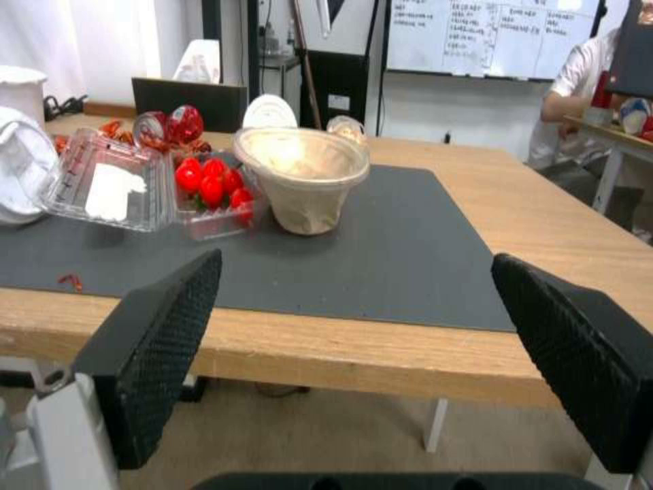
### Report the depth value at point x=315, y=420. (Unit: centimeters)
110.7cm.

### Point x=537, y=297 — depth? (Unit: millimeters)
95mm.

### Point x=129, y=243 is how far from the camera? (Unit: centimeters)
32.5cm.

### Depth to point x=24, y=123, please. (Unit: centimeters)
31.8cm.

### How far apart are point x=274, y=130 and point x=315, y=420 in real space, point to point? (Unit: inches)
33.7in.

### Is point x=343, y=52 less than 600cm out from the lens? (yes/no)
Yes.

